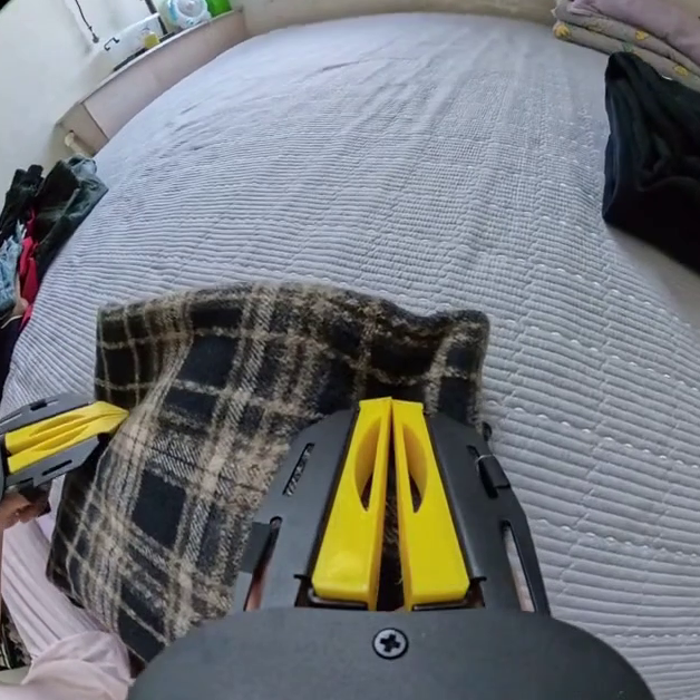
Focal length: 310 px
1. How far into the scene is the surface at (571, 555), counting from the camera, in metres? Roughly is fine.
Depth: 0.12 metres.
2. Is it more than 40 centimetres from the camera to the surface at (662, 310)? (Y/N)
N
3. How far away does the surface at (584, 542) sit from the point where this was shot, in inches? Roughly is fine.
Depth: 5 inches.
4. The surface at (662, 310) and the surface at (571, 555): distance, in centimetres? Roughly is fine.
Looks like 21 centimetres.
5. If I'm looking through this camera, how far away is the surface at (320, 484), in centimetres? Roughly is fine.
The surface at (320, 484) sits about 8 centimetres away.
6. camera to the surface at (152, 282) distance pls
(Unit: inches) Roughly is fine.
Somewhere near 13 inches.
